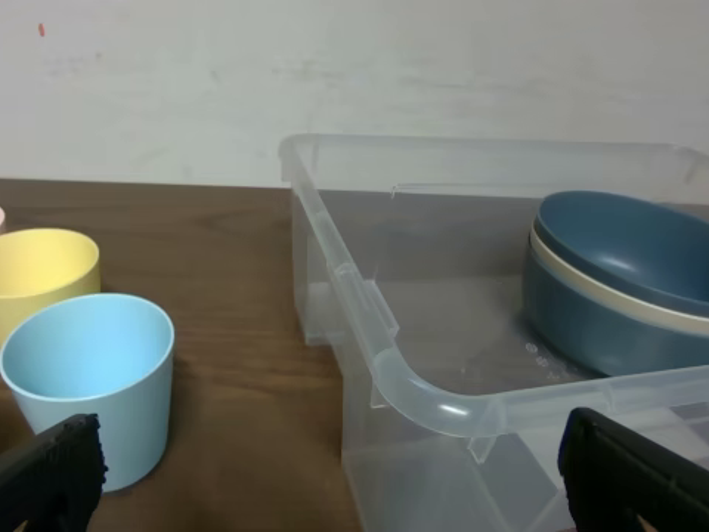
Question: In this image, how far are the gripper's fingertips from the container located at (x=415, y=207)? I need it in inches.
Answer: Approximately 13.4 inches.

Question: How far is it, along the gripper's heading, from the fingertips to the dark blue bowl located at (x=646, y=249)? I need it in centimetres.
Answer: Approximately 31.3 centimetres.

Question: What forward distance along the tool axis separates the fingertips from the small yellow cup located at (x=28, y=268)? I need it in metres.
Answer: Approximately 0.210 metres.

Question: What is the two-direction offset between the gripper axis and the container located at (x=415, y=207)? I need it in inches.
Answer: Right: 3.2 inches, down: 2.5 inches.

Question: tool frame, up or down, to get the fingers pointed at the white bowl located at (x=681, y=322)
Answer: Down.

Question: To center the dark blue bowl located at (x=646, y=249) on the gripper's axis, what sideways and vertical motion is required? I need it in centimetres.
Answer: Right: 28.5 centimetres, down: 9.8 centimetres.

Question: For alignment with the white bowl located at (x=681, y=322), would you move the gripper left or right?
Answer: Right.

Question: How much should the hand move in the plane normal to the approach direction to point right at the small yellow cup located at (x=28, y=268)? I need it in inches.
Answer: Left: 7.6 inches, down: 2.6 inches.

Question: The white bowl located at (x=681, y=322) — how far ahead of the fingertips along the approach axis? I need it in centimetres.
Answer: Approximately 18.8 centimetres.

